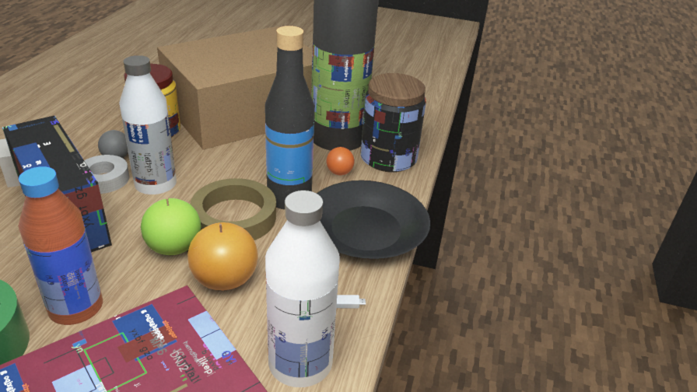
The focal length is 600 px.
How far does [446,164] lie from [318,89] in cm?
83.8

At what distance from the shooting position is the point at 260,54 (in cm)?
94.1

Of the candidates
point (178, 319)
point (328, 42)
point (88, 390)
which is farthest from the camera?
point (328, 42)

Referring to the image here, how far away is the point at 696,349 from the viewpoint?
5.468 ft

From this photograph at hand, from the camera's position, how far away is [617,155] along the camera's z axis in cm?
248.8

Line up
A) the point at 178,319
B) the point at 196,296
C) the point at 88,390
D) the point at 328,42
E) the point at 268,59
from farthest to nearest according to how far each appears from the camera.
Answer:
the point at 268,59 → the point at 328,42 → the point at 196,296 → the point at 178,319 → the point at 88,390

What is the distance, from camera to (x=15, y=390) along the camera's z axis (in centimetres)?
52.8

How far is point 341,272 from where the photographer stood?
702 millimetres

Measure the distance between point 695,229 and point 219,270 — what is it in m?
1.49

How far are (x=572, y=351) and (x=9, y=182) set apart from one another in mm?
1414

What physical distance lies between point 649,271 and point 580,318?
36.2 cm

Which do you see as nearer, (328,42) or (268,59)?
(328,42)

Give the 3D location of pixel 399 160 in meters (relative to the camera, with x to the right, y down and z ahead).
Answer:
(0.072, -0.050, 0.860)

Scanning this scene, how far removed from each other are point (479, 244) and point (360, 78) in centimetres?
123.6

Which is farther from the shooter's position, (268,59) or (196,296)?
(268,59)

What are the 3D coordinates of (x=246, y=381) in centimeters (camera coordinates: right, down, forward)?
(-9.3, 16.8, 54.9)

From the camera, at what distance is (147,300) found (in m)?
0.65

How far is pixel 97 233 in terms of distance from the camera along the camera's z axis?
2.280ft

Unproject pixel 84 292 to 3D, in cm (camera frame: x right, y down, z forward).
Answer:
(-26.3, 9.6, 60.3)

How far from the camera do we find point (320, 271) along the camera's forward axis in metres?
0.49

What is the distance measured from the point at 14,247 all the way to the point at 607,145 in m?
2.38

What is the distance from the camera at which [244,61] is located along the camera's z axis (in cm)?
91.6
